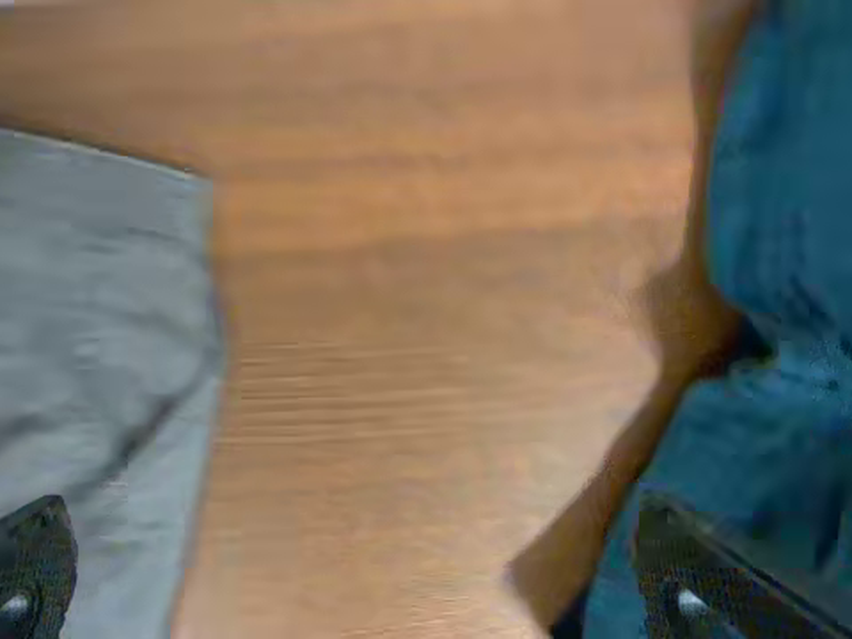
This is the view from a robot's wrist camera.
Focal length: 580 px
After a 0.5 meters push forward along its pointing axis, is the end effector still shy of the grey garment located at <6, 336>? (Y/N)
N
how far from the fabric located at <790, 446> are the gripper tips right now
Answer in m.
Close to 0.317 meters.
which way to nudge the arm for the grey garment located at <6, 336>, left or right
That's left.
